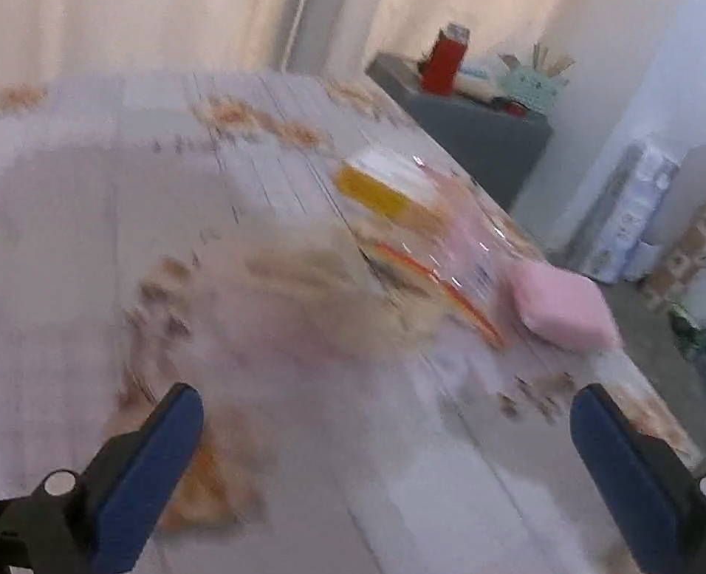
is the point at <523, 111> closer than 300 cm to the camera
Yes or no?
Yes.
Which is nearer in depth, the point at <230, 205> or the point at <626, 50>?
The point at <230, 205>.
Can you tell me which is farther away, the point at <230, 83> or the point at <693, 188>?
The point at <693, 188>.
